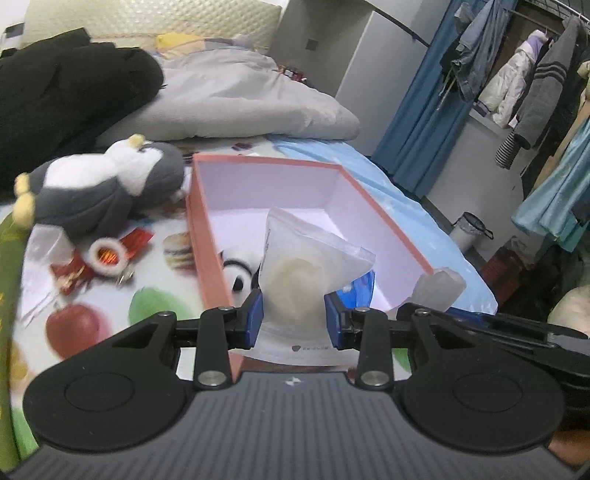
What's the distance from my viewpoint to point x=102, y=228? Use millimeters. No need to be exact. 348 mm
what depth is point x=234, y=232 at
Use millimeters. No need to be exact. 488 mm
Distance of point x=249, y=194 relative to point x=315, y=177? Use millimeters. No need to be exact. 139 mm
